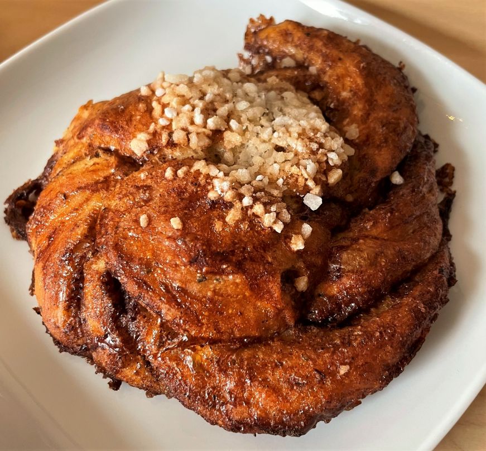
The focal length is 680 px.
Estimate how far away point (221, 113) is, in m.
0.201
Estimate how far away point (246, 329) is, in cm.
18.7
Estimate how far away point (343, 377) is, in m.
0.187
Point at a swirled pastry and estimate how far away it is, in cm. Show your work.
Location: (246, 234)
Edge pixels: (35, 277), (451, 190)
Apparent span = sqrt((451 - 35)^2 + (277 - 190)^2) = 425 px
Actual span: about 12.3 cm
Depth = focal length * actual span / apparent span = 680 * 12.3 / 425 = 19.7 cm
